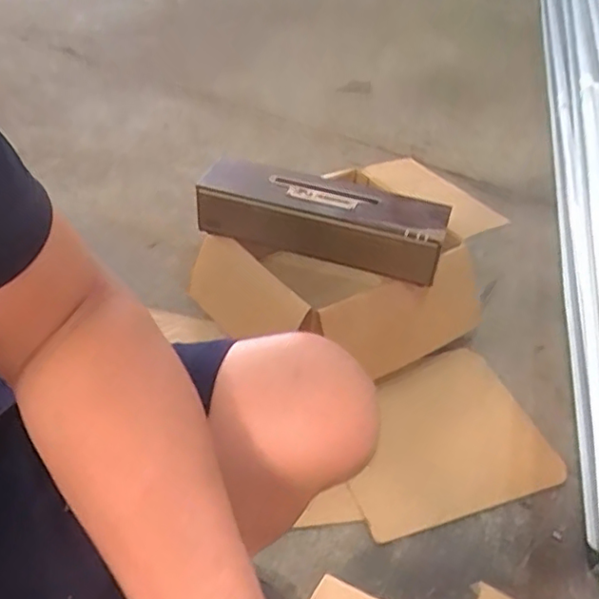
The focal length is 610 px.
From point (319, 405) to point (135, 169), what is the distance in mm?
1170

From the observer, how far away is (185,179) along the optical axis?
148.3 cm

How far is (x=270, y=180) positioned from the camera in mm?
997

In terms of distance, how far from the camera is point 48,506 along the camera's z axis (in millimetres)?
391

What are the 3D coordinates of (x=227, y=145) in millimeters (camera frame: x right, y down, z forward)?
(-186, -399, 1596)

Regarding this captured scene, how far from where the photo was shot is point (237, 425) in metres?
0.384

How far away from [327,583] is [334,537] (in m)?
0.146

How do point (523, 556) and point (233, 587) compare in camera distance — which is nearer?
point (233, 587)

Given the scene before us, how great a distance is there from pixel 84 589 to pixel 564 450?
0.709 m

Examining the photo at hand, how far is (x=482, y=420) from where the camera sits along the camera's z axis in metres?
0.906

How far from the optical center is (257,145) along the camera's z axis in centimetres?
158.9

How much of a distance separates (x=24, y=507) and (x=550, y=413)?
0.765 meters

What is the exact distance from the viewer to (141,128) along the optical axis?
5.698ft

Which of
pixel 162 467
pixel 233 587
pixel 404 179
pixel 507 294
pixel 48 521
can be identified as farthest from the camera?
pixel 404 179

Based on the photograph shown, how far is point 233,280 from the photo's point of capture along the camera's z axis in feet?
3.308

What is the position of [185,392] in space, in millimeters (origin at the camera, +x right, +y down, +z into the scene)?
(-65, 53, 352)

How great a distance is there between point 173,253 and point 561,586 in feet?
2.925

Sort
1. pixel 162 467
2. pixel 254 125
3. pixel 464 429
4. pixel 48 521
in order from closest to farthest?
pixel 162 467, pixel 48 521, pixel 464 429, pixel 254 125

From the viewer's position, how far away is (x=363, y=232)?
0.920 meters

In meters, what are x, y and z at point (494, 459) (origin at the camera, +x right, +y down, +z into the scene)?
(0.269, 0.221, 0.847)

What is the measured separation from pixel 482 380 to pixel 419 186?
19.78 inches

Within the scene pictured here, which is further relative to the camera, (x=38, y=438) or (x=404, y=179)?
(x=404, y=179)

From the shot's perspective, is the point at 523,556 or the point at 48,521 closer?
the point at 48,521
